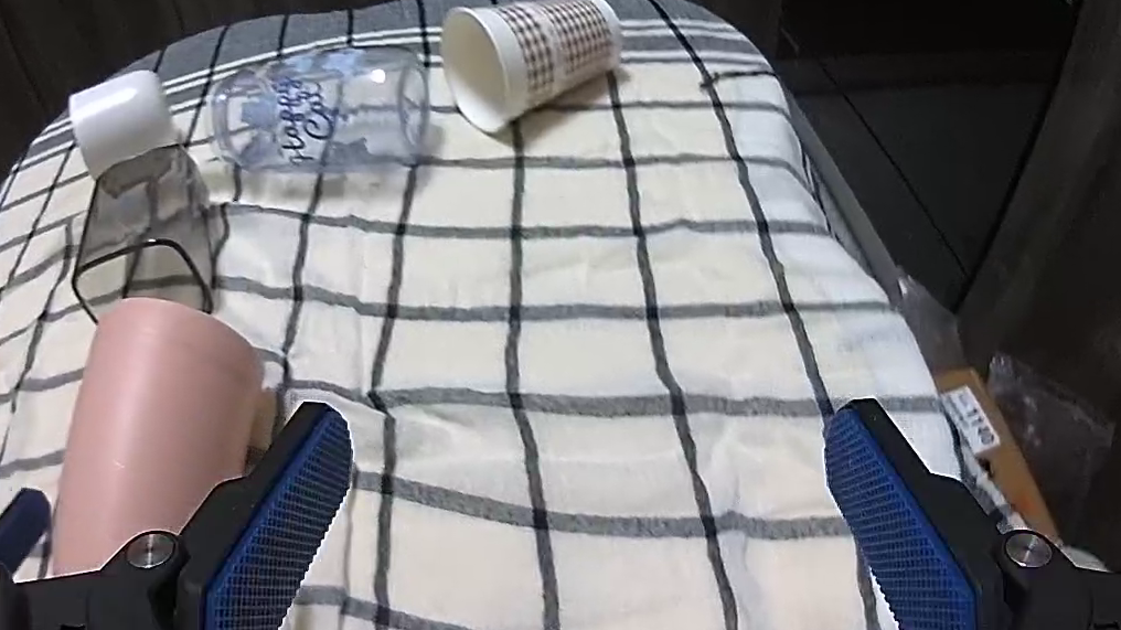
**Which horizontal direction in the frame leads the paper cup at (506, 56) to the pink cup at (169, 391)?**
left

**To get the pink cup at (169, 391) over to the paper cup at (506, 56), would it have to move closer to the camera or farther from the camera?**
farther

**In this photo, would you say the pink cup at (169, 391) is down or up from the paper cup at (506, 56)?**
down

**With fingers that open to 28 mm, is the paper cup at (506, 56) narrow enough for the gripper to close around it? True or false?**
False.

